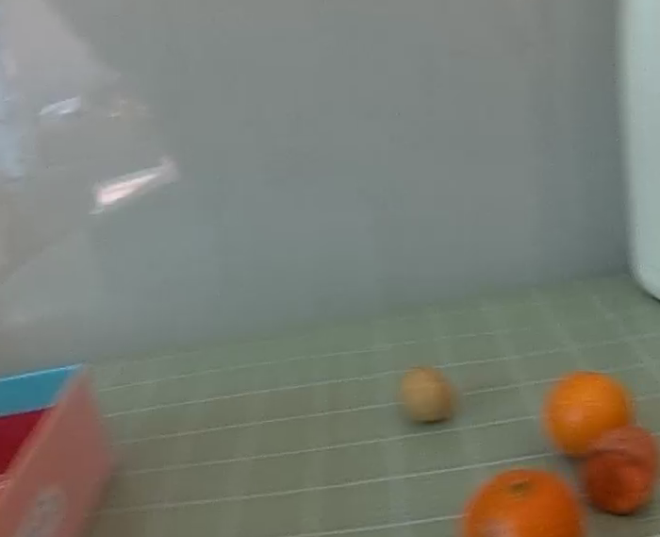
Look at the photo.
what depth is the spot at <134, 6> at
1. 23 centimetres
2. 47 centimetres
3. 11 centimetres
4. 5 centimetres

2. 47 centimetres

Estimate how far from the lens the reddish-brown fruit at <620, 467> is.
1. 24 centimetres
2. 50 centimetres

1. 24 centimetres

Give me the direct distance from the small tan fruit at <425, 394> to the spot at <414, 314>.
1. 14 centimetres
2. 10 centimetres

1. 14 centimetres

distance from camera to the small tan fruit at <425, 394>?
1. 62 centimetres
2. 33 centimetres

2. 33 centimetres

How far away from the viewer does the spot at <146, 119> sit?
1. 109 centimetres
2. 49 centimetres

2. 49 centimetres

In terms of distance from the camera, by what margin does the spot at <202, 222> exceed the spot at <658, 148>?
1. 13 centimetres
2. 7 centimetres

1. 13 centimetres

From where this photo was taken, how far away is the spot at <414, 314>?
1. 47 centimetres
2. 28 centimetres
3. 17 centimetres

1. 47 centimetres

